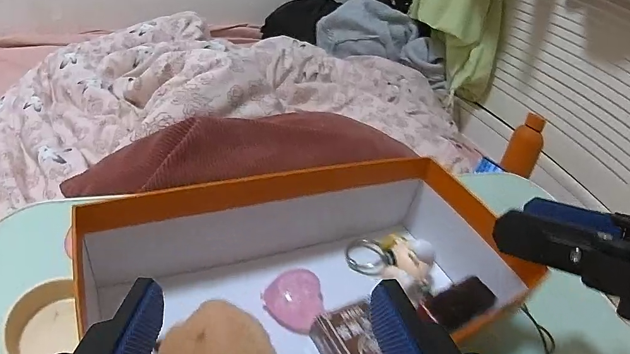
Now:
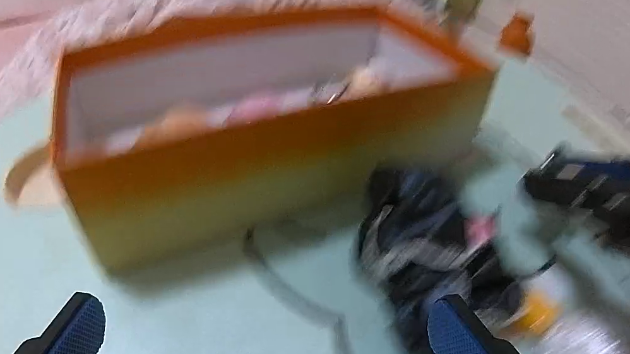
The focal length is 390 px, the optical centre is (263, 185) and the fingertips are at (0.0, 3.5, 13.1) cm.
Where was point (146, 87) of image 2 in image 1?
[168, 248]
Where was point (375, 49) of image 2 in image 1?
[415, 203]
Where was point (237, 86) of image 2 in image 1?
[269, 249]
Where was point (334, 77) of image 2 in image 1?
[370, 237]
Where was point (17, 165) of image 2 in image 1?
[20, 303]
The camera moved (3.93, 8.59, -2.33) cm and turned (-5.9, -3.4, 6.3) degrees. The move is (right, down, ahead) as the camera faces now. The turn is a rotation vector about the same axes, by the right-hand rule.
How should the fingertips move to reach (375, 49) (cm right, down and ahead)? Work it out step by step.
In image 1: (415, 203)
Lens distortion: too large to triangulate
Depth ≈ 29.3 cm
Right of the camera ≈ 9.0 cm
Down from the camera ≈ -11.1 cm
Offset = (right, down, depth) - fingertips = (9.0, -11.1, 29.3) - (0.0, 3.5, 13.1) = (9.0, -14.6, 16.2) cm
Between the fingers? no
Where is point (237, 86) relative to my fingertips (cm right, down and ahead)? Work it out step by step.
In image 1: (269, 249)
Lens distortion: small
Corrected for the turn = (269, 249) rotated by (5.9, 3.4, -6.3) degrees = (297, 206)
Disparity in y = 206 - 86 = 120 px
Pixels from centre = 206 - 185 = 21 px
Depth = (focal length * move down - pixels from centre * move ahead) / disparity = (390 * 8.59 - 21 * (-2.33)) / 120 = (3350.1 - (-48.93)) / 120 = 3399.03 / 120 = 28.3 cm
Right of the camera ≈ -2.0 cm
Down from the camera ≈ -7.4 cm
Offset = (right, down, depth) - fingertips = (-2.0, -7.4, 28.3) - (0.0, 3.5, 13.1) = (-2.0, -10.9, 15.2) cm
Between the fingers? no
